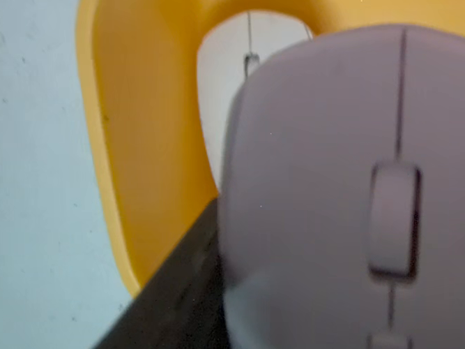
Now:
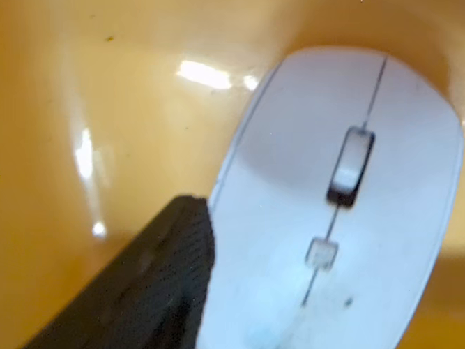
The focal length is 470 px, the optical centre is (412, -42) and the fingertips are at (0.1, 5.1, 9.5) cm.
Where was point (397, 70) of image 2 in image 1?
[418, 26]
